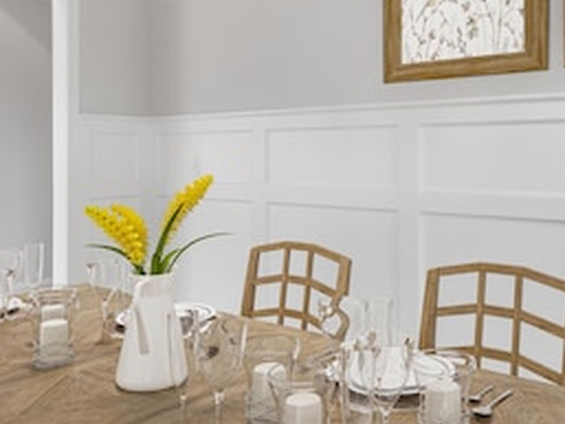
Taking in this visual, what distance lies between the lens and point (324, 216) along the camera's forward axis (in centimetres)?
356

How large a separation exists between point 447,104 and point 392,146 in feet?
1.05

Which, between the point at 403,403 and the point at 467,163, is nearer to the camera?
the point at 403,403

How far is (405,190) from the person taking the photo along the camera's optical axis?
3.30 meters

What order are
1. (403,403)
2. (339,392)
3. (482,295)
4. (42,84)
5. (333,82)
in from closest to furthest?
1. (339,392)
2. (403,403)
3. (482,295)
4. (333,82)
5. (42,84)

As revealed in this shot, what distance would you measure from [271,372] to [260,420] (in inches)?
3.9

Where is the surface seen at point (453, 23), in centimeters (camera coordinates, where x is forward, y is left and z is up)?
(313, -74, 85)

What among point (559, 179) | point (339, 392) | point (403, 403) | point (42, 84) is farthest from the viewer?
point (42, 84)

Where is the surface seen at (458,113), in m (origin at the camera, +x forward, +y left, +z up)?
(3.15, -0.75, 0.45)

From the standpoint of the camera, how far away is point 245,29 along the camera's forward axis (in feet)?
12.4

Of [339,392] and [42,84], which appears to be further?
[42,84]

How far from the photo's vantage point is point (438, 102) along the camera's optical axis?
320 cm

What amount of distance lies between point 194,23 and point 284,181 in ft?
3.77

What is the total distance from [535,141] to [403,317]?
0.99m

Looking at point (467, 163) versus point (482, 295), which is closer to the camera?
point (482, 295)

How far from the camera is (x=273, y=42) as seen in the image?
367cm

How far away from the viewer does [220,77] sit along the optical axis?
389cm

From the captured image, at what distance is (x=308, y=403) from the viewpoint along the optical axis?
1.09 metres

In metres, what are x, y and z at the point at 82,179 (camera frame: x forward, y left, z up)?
(3.79, 1.19, 0.19)

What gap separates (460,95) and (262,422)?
2293mm

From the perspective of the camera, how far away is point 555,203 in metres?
2.96

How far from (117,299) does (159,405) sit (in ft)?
2.03

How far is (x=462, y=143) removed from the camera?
3159 mm
